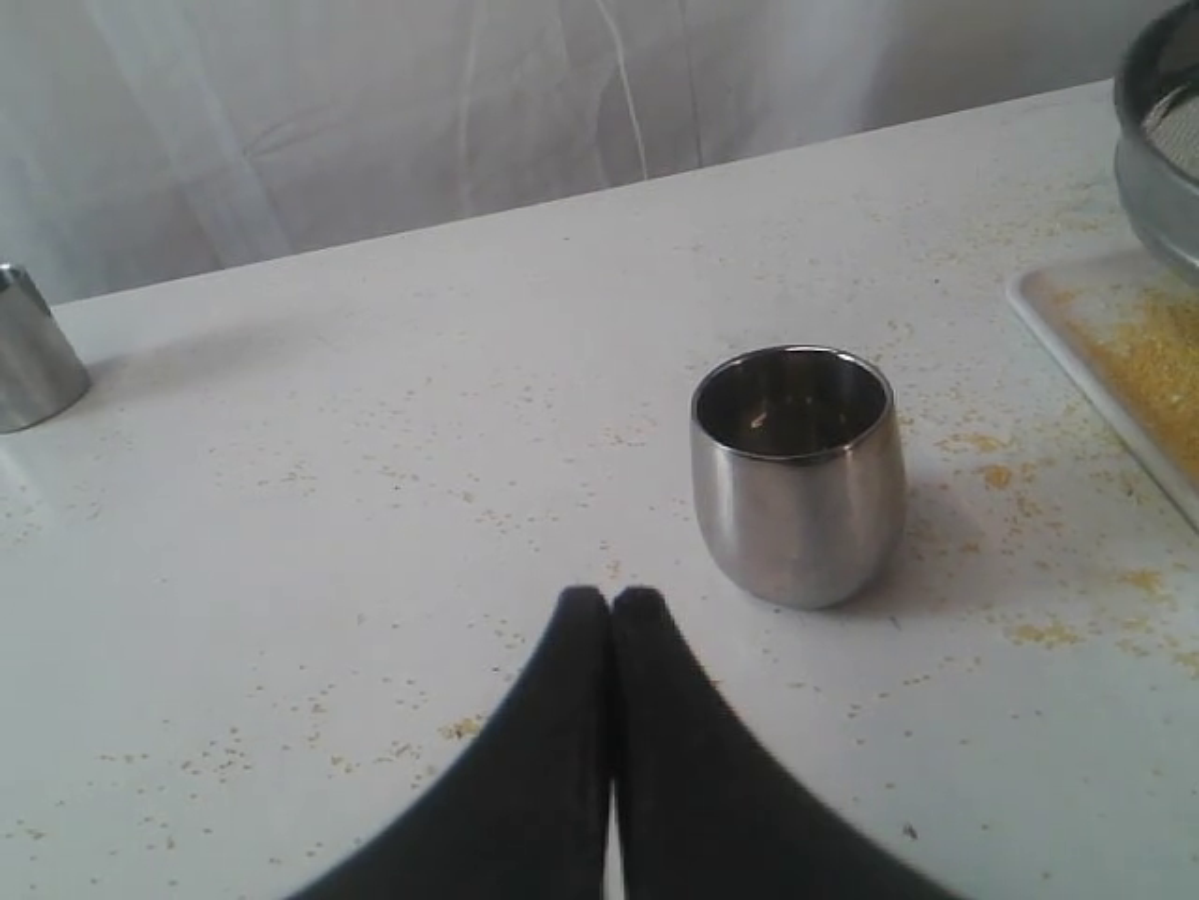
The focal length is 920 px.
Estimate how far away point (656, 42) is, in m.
0.726
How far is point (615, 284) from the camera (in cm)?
57.0
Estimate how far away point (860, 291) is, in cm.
50.8
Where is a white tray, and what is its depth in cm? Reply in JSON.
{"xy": [1093, 291], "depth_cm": 46.3}
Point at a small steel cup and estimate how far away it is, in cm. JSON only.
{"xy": [784, 394], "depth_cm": 33.9}
